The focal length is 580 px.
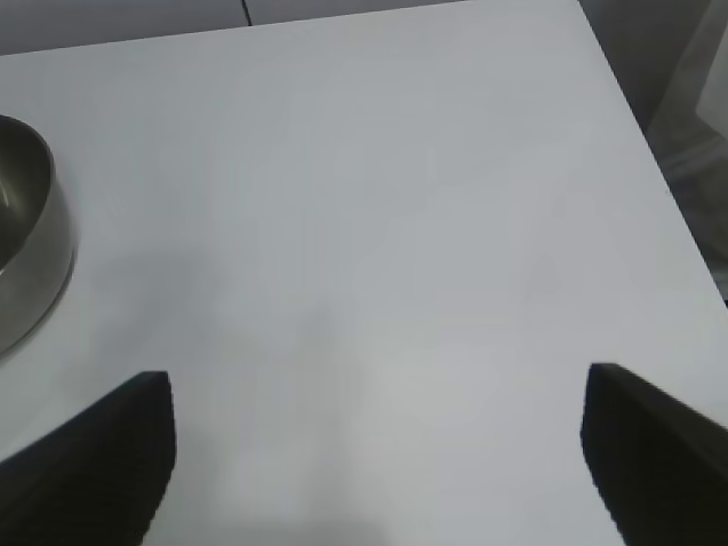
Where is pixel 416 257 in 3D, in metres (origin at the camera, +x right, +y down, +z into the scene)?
(0.038, -0.011, 0.425)

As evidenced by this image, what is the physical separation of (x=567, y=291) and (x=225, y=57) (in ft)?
1.308

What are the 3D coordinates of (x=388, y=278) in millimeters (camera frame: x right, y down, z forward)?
(17, 4, 416)

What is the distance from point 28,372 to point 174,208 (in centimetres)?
15.7

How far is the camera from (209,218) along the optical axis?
0.457 metres

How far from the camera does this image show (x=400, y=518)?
317 millimetres

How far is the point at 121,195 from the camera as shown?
477 millimetres

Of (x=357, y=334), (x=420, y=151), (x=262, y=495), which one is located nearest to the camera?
(x=262, y=495)

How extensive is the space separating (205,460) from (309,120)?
0.306 meters

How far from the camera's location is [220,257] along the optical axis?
1.424ft

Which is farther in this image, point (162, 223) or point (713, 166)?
point (713, 166)

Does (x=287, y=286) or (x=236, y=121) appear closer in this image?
(x=287, y=286)

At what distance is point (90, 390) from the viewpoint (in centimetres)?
37.2

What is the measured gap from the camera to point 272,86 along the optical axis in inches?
21.69

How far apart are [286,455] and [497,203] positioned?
0.243 m

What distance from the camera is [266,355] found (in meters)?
0.381

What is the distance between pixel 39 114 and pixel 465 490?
0.492 metres

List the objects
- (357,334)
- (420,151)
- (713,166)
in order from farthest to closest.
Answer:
(713,166), (420,151), (357,334)

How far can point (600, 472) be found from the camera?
115mm

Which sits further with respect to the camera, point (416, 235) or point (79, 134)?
point (79, 134)

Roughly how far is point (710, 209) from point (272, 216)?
481 mm

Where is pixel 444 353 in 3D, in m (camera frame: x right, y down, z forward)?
(0.051, 0.052, 0.377)

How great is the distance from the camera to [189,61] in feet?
1.899
